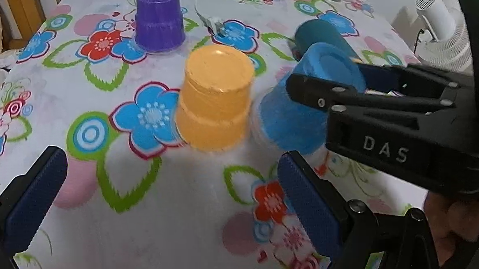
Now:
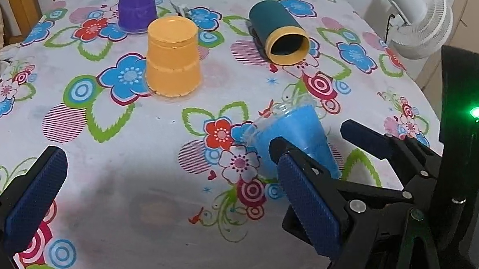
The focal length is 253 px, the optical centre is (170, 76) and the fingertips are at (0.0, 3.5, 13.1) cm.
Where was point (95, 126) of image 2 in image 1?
[110, 188]
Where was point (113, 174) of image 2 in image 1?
[136, 257]
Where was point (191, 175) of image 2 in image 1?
[237, 258]
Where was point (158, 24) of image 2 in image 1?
[199, 59]
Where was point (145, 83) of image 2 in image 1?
[174, 129]
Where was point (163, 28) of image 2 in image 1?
[208, 68]
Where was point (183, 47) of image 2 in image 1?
[234, 95]
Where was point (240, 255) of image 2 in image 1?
out of view
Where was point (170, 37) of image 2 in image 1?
[217, 82]
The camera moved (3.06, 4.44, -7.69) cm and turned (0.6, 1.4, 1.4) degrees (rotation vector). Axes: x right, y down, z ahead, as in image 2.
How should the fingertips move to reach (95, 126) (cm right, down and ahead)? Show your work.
In image 1: (110, 188)
Lens distortion: too large to triangulate
Depth by eye ~ 27.3 cm
Right of the camera ~ -8.5 cm
Down from the camera ~ 5.6 cm
Offset = (right, down, depth) - fingertips = (-8.5, 5.6, 27.3) - (0.0, 3.5, 13.1) = (-8.5, 2.1, 14.2) cm
Is that point where the fingertips would close? no
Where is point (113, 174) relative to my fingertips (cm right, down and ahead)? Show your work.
In image 1: (136, 257)
Lens distortion: too large to triangulate
Depth by eye ~ 23.0 cm
Right of the camera ~ -5.6 cm
Down from the camera ~ 9.6 cm
Offset = (right, down, depth) - fingertips = (-5.6, 9.6, 23.0) - (0.0, 3.5, 13.1) = (-5.6, 6.1, 9.9) cm
Is that point where the fingertips would close? no
